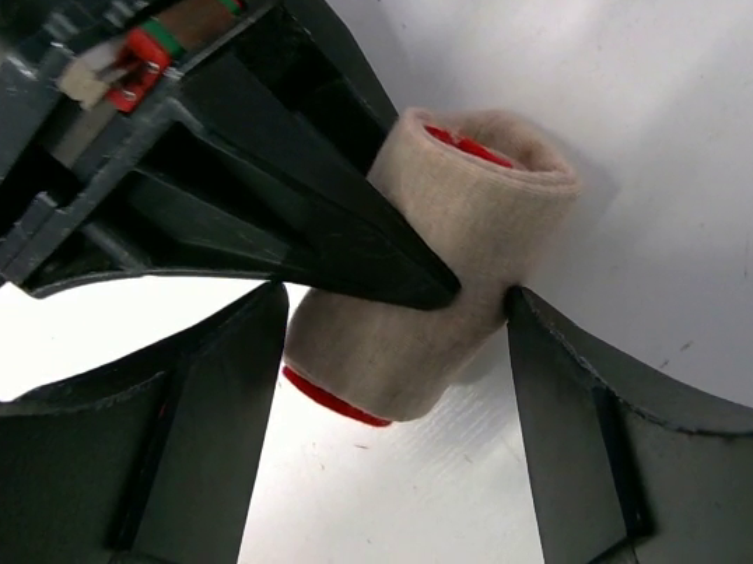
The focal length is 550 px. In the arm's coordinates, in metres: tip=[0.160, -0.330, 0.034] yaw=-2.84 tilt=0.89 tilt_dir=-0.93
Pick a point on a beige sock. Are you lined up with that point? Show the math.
Beige sock: pixel (388, 360)
Going straight down, the gripper lands at: (397, 296)
Gap right in the picture ≈ 0.002 m
Gap up in the picture ≈ -0.014 m
Picture right, in the arm's axes = (cos(yaw), sin(yaw)) = (cos(-2.84), sin(-2.84)) = (-0.955, -0.297)
Picture up, in the arm's axes = (-sin(yaw), cos(yaw)) = (0.297, -0.955)
Move = gap right · picture right + gap up · picture up = 0.002 · (-0.955, -0.297) + (-0.014) · (0.297, -0.955) = (-0.006, 0.013) m
Goal = tip + move = (0.160, -0.330) + (-0.006, 0.013) = (0.154, -0.317) m
Length of the move = √((-0.006)² + 0.013²) = 0.014 m
Lined up (within 0.02 m)? 0.014 < 0.02, so yes
